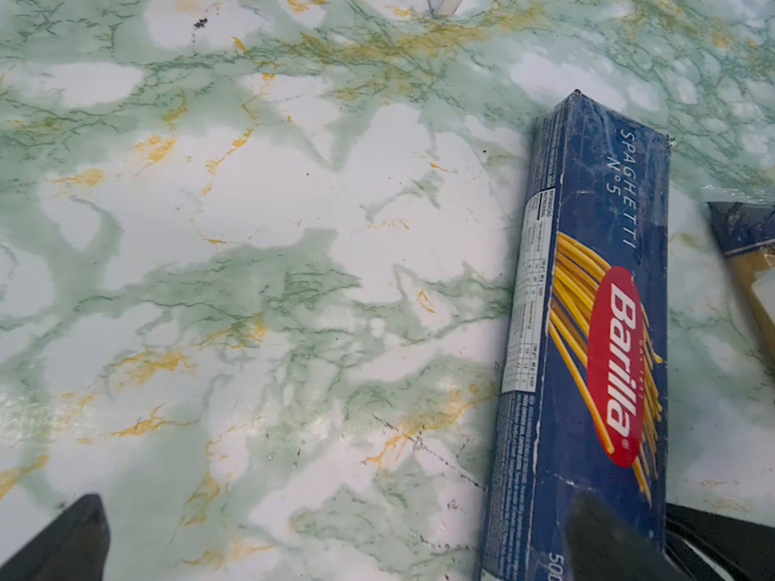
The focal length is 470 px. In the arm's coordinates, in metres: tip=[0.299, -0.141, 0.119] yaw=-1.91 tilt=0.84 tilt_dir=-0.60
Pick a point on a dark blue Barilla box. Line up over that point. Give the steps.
Dark blue Barilla box: at (584, 332)
Where the gripper would land: (257, 472)
Offset right in the picture ≈ 0.137 m
Offset up in the picture ≈ 0.051 m
Picture right, in the arm's axes = (cos(yaw), sin(yaw)) = (cos(-1.91), sin(-1.91)) = (-0.333, -0.943)
Picture up, in the arm's axes = (-sin(yaw), cos(yaw)) = (0.943, -0.333)
Move = offset right × picture right + offset up × picture up = 0.137 × (-0.333, -0.943) + 0.051 × (0.943, -0.333) = (0.002, -0.146) m
New position = tip + move = (0.299, -0.141) + (0.002, -0.146) = (0.301, -0.287) m
Distance to move = √(0.002² + (-0.146)²) = 0.146 m
Already lined up (within 0.02 m)? 0.146 ≥ 0.02, so no
